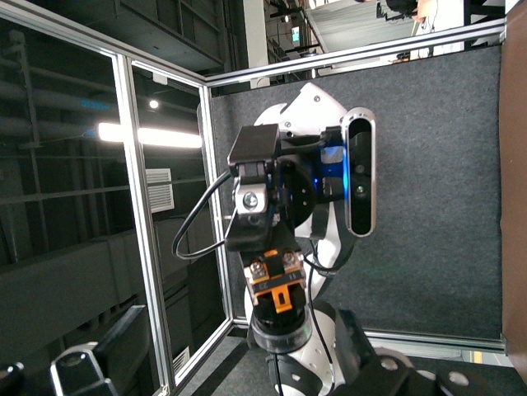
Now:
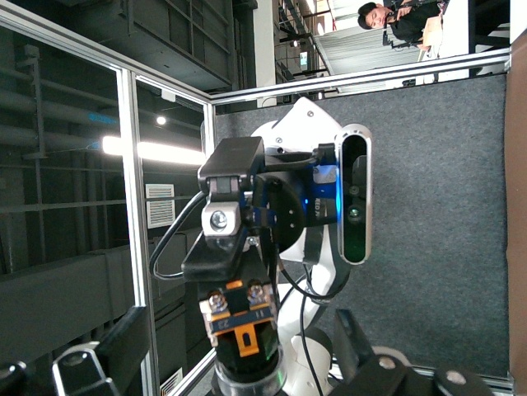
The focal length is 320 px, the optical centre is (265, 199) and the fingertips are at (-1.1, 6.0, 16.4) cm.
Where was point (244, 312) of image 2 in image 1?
[279, 276]
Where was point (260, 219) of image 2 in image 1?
[282, 198]
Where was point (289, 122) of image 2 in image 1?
[297, 107]
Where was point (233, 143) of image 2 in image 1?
[254, 131]
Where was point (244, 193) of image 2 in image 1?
[268, 175]
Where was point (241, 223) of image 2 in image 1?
[268, 202]
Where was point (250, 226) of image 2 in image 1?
[276, 204]
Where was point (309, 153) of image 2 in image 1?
[317, 135]
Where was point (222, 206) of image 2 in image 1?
[252, 188]
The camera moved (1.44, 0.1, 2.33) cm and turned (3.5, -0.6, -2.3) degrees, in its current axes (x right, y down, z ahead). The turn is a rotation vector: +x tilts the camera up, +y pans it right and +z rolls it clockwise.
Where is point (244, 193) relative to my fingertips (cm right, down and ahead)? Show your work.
Same point in image 1: (268, 175)
Lens distortion: small
Without the rotation = (268, 175) rotated by (-3.5, 0.6, 2.3) degrees = (272, 195)
Parallax in x = 272 - 244 = 28 px
Pixels from centre = 272 - 265 = 7 px
Depth = (focal length * move right - pixels from centre * move ahead) / parallax = (320 * 1.44 - 7 * 2.33) / 28 = (460.8 - 16.31) / 28 = 444.49 / 28 = 15.9 cm
Right of the camera = (x - centre x) * depth / focal length = (244 - 265) * 15.9 / 320 = -1.0 cm
Down from the camera = (y - centre y) * depth / focal length = (193 - 199) * 15.9 / 320 = -0.3 cm
Offset = (right, down, depth) - fingertips = (-1.0, -0.3, 15.9) - (-1.1, 6.0, 16.4) = (0.1, -6.3, -0.5) cm
Between the fingers? no
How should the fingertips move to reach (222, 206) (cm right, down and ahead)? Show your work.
Same point in image 1: (252, 188)
Lens distortion: small
Without the rotation = (252, 188) rotated by (-3.5, 0.6, 2.3) degrees = (255, 207)
Parallax in x = 255 - 222 = 33 px
Pixels from centre = 255 - 265 = -10 px
Depth = (focal length * move right - pixels from centre * move ahead) / parallax = (320 * 1.44 - (-10) * 2.33) / 33 = (460.8 - (-23.3)) / 33 = 484.1 / 33 = 14.7 cm
Right of the camera = (x - centre x) * depth / focal length = (222 - 265) * 14.7 / 320 = -2.0 cm
Down from the camera = (y - centre y) * depth / focal length = (206 - 199) * 14.7 / 320 = 0.3 cm
Offset = (right, down, depth) - fingertips = (-2.0, 0.3, 14.7) - (-1.1, 6.0, 16.4) = (-0.9, -5.7, -1.7) cm
Between the fingers? no
